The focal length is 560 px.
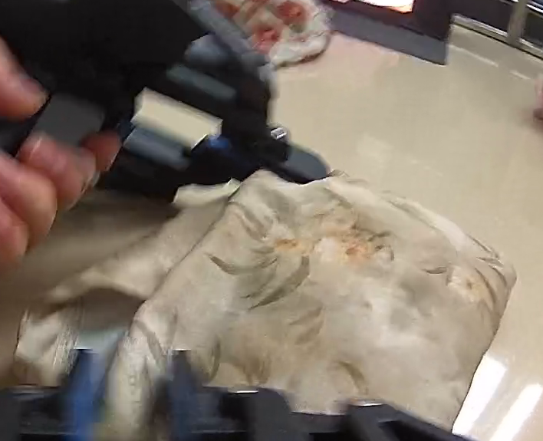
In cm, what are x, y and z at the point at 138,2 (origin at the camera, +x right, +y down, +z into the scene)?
(-4.1, -7.1, 17.3)

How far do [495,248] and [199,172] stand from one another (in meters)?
0.196

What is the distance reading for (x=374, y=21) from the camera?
0.697m

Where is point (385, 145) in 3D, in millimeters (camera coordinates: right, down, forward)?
(87, -56, 424)

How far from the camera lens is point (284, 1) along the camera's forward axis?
0.559 meters

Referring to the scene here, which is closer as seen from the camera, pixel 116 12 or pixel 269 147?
pixel 116 12

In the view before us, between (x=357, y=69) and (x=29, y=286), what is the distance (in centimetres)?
42.9

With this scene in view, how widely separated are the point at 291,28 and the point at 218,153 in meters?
0.331

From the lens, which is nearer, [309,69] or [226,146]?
[226,146]

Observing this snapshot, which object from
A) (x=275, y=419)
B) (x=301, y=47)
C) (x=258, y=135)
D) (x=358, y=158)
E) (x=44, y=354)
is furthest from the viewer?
(x=301, y=47)

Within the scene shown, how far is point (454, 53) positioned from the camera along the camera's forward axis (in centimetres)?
70.8

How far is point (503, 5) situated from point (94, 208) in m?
0.765

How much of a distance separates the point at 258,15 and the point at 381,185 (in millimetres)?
261

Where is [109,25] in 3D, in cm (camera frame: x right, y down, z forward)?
(-5.2, -6.6, 17.8)

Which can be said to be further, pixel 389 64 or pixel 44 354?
pixel 389 64

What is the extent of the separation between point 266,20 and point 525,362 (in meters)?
0.405

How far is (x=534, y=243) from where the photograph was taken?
350 millimetres

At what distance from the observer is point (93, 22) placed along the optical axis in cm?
17.7

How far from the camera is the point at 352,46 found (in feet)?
2.076

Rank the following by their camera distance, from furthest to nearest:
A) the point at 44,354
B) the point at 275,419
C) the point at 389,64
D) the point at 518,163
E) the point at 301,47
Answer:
the point at 389,64, the point at 301,47, the point at 518,163, the point at 44,354, the point at 275,419

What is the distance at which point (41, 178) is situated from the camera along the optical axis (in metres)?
0.168

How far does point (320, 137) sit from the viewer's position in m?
0.416

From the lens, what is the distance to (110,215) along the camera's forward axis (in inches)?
10.39
